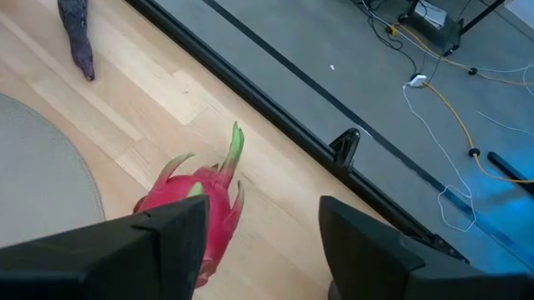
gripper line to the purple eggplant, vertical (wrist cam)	1.6 inches up
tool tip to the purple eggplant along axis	10.8 inches
